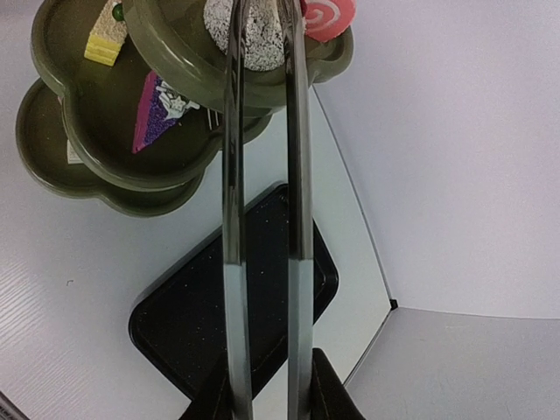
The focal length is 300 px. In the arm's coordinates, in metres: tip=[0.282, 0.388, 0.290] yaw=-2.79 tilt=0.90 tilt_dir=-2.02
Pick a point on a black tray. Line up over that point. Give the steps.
Black tray: pixel (178, 324)
Where the gripper would land: (105, 278)
Offset right in the picture ≈ 0.093 m
Offset up in the picture ≈ -0.064 m
Picture right, in the arm's axes = (cos(yaw), sin(yaw)) = (cos(-2.79), sin(-2.79)) = (-0.939, -0.344)
Picture up, in the arm's axes = (-sin(yaw), cos(yaw)) = (0.344, -0.939)
Move = offset right × picture right + offset up × picture up = 0.093 × (-0.939, -0.344) + (-0.064) × (0.344, -0.939) = (-0.109, 0.028) m
New position = tip + move = (0.282, 0.388) + (-0.109, 0.028) = (0.173, 0.416) m
Distance to move = √((-0.109)² + 0.028²) = 0.113 m
Already lined up (within 0.02 m)? 0.113 ≥ 0.02, so no
